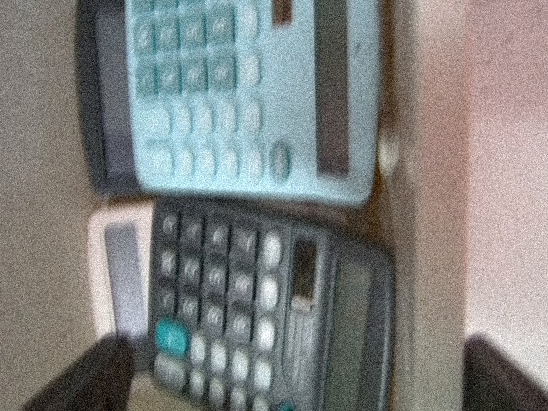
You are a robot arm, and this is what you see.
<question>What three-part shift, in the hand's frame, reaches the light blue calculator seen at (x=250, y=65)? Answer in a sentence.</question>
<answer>To touch the light blue calculator seen at (x=250, y=65), the robot must shift its gripper 0.025 metres to the left, 0.056 metres up and 0.103 metres forward.</answer>
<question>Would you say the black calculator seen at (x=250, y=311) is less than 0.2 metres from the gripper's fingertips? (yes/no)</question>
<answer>yes</answer>
